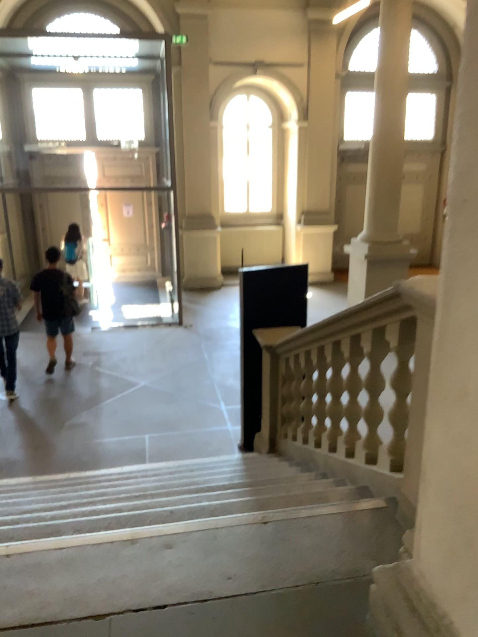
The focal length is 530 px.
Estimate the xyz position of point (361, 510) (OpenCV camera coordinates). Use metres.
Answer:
(0.54, 0.86, 2.31)

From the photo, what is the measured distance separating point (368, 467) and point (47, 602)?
5.45ft

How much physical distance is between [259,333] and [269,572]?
9.11 ft

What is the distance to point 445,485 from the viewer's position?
4.63 ft

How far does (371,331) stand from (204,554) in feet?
4.35

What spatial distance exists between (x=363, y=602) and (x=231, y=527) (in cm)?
61

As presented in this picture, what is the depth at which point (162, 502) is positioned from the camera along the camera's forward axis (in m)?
2.81

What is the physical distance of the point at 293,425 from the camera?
4.25 m

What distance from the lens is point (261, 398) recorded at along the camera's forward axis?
15.9 ft

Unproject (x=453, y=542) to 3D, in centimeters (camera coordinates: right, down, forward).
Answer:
(56, 60, 138)

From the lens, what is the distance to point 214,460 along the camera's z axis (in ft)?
13.0

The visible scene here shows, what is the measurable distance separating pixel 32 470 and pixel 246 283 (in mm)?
2421

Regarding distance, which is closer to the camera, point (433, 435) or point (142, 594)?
point (433, 435)

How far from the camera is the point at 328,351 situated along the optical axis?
3340 millimetres

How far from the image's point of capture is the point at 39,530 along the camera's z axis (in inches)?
95.1

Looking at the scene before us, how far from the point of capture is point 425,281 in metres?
1.94

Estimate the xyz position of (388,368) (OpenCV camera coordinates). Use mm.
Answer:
(737, 278, 2605)

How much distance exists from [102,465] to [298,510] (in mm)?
2606

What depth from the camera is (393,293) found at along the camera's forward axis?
7.54ft
